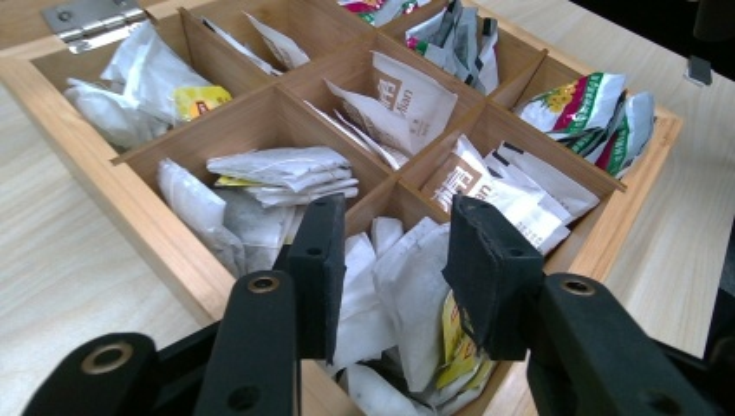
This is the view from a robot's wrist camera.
The box located at 111,200 has a depth from the camera of 12.0 cm.
The estimated depth of pixel 290,221 from the camera is 14.2 cm.
Seen from the camera, pixel 337,106 lies at a depth of 19.3 cm.
